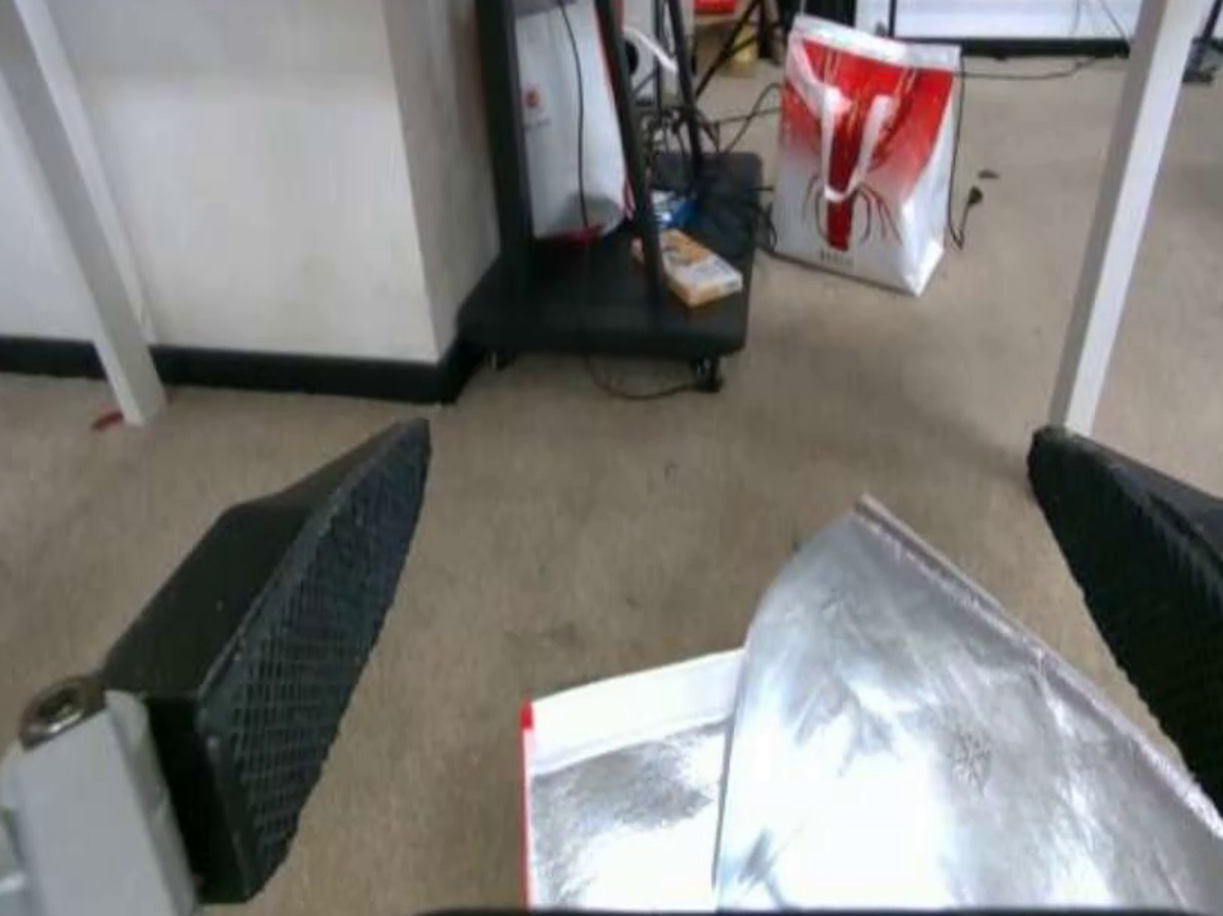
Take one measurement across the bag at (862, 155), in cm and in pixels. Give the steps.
True size: about 28.7 cm
Edges: (780, 147), (950, 164)
Size in the image = sqrt((950 - 780)^2 + (164 - 147)^2) = 171 px
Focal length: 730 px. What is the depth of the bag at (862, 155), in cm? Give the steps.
Distance from the camera = focal length * true size / size in the image = 730 * 28.7 / 171 = 122.5 cm
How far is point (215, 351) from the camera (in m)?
1.057
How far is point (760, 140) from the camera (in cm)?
185.7
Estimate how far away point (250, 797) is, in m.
0.065
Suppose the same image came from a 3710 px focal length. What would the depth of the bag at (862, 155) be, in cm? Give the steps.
Distance from the camera = focal length * true size / size in the image = 3710 * 28.7 / 171 = 622.7 cm
